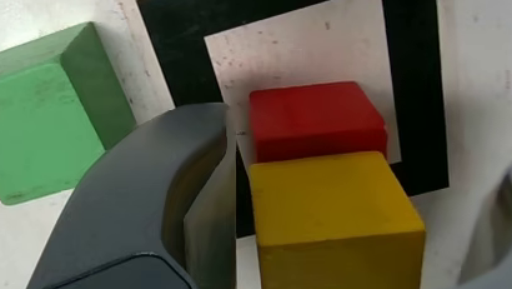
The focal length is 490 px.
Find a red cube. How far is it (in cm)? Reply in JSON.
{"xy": [315, 120], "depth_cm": 15.3}
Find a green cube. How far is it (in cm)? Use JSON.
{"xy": [33, 113], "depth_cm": 14.1}
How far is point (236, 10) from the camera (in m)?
0.164
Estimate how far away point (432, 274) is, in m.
0.226
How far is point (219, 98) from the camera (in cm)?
18.1
